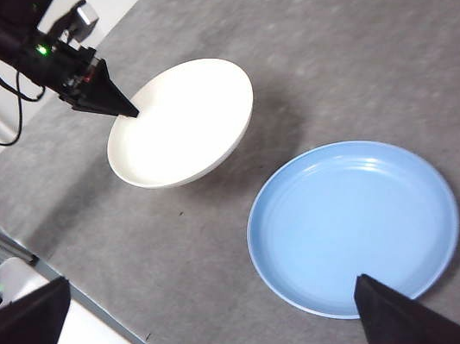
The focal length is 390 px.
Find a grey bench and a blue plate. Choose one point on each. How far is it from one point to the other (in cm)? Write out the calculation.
Grey bench: pixel (188, 265), depth ~ 46.4 cm
Blue plate: pixel (354, 227), depth ~ 40.3 cm
Difference across the image ~ 18.2 cm
Depth difference = 46.4 - 40.3 = 6.1 cm
Total distance = sqrt(difference across the image**2 + depth difference**2) = sqrt(18.2**2 + 6.1**2) = 19.2 cm
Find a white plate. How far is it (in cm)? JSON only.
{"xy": [181, 121], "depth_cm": 50.2}
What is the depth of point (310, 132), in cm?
49.5
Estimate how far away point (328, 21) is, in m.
0.592
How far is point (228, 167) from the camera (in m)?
0.519
